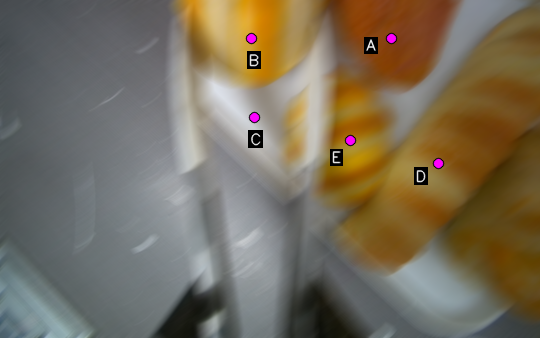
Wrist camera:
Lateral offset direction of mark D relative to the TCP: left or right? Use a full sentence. To grasp mark D, the jaws have to slide right.
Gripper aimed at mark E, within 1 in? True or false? false
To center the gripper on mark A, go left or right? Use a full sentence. For alignment with mark A, the direction of travel is right.
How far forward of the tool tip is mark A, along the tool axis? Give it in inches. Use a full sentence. Moving straight along its axis, the tool tip reaches the level of mark A after 3.1 in.
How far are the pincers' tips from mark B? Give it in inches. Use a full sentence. Mark B is located 4.3 in from the end effector's fingertips.
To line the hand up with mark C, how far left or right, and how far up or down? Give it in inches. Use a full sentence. The horizontal and vertical correction to target mark C is 0.1 in left and 2.0 in up.
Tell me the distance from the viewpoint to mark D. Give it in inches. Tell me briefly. Mark D is at a depth of 4.8 in.
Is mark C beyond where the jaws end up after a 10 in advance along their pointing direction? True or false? false
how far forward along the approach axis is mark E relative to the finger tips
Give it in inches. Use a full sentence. Depth-wise, along the approach, mark E lies in front of the fingers by 1.7 in.
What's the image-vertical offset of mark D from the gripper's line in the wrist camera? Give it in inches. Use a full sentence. In the wrist view, the vertical jog that puts the tool tip in line with mark D is 1.4 in up.
